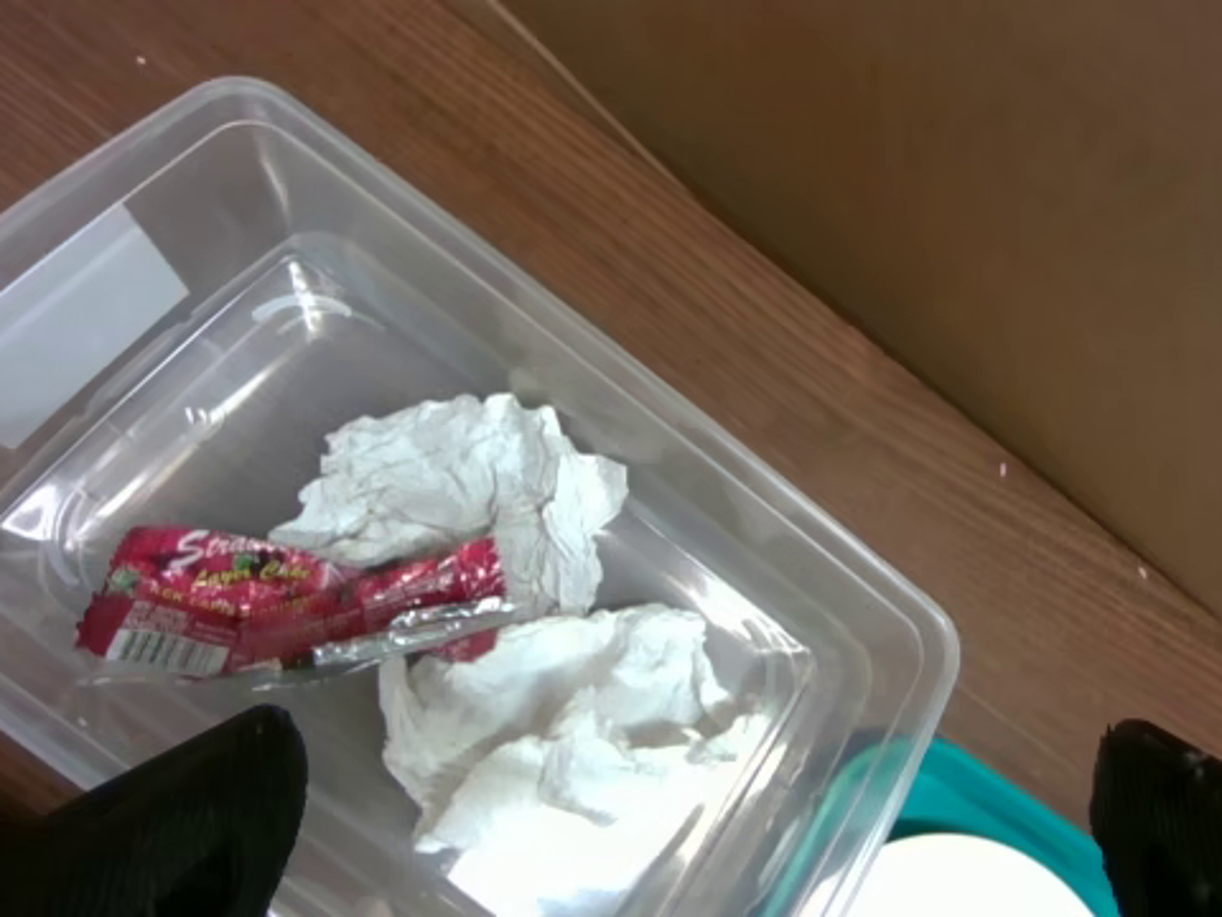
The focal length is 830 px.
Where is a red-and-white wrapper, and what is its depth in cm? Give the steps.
Pixel: (222, 602)
Edges: (94, 598), (509, 616)
Span in pixels = √((509 − 94)² + (616 − 598)²) = 415 px
Actual span ≈ 13.4 cm
Distance from the camera = focal length × actual span ÷ span in pixels = 830 × 13.4 ÷ 415 = 26.8 cm
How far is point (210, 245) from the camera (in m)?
0.31
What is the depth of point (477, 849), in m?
0.30
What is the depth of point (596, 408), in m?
0.32
